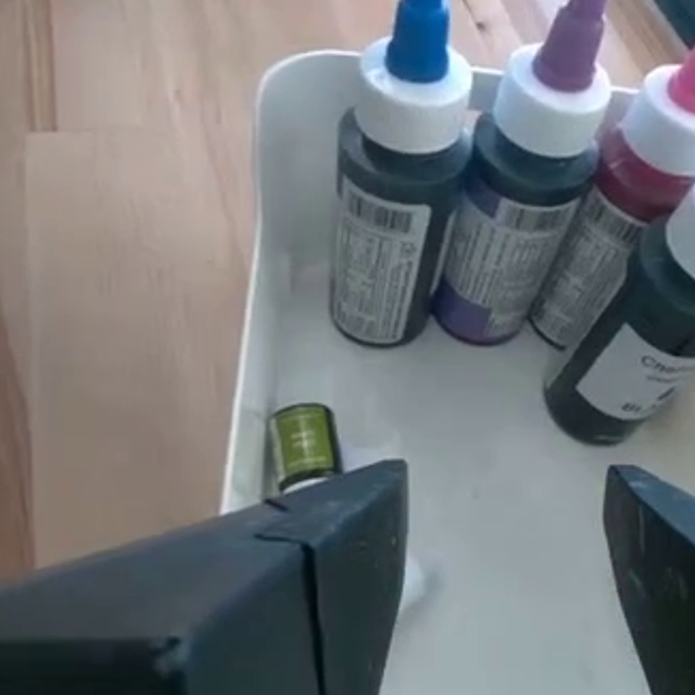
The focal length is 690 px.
### how far is the white tray at (459, 489) off the gripper centerline, left or right?
Left by 0.8 centimeters

### Seen from my wrist camera, is the white tray at (459, 489) above or below my line, and how far?
Down by 5.4 centimeters

### Forward distance along the gripper's pointing direction, fingertips to the white tray at (459, 489)?
9.1 centimeters

